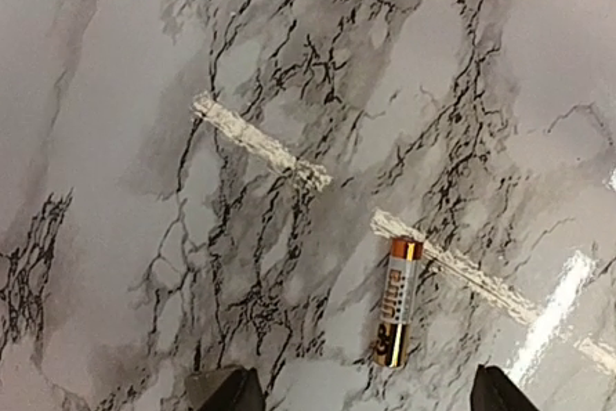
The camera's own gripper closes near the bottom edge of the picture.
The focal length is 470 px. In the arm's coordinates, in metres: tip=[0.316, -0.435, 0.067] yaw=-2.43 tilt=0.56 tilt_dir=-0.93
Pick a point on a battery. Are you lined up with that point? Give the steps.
Battery: at (398, 302)
Spot straight below the gripper: (360, 330)
Gap right in the image ≈ 0.012 m
Gap up in the image ≈ 0.011 m
Image right, in the arm's axes = (cos(yaw), sin(yaw)) = (cos(-2.43), sin(-2.43)) = (-0.757, -0.653)
Image up, in the arm's axes = (-sin(yaw), cos(yaw)) = (0.653, -0.757)
Move = gap right * image right + gap up * image up = 0.012 * (-0.757, -0.653) + 0.011 * (0.653, -0.757) = (-0.002, -0.016) m
Target = tip + move = (0.316, -0.435) + (-0.002, -0.016) = (0.314, -0.451) m
Distance to move = sqrt((-0.002)^2 + (-0.016)^2) = 0.016 m
Lined up (within 0.02 m)? 0.016 < 0.02, so yes
